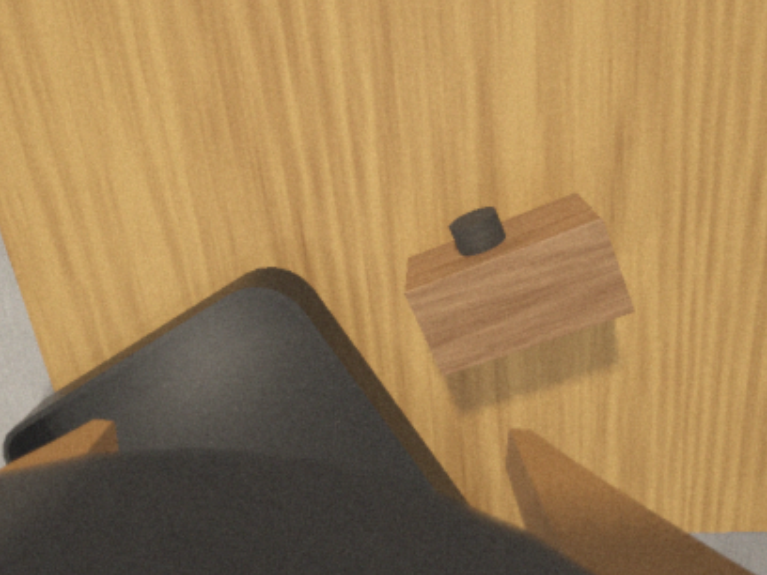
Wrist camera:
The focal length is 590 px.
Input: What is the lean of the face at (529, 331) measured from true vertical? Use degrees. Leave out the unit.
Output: 90
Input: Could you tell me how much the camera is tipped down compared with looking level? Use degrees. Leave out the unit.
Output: 67
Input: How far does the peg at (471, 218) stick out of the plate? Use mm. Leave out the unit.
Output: 10
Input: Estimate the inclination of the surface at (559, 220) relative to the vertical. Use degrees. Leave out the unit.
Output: 0
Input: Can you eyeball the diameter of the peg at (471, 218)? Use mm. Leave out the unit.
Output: 16
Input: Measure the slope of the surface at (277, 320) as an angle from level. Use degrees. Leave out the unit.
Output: 0
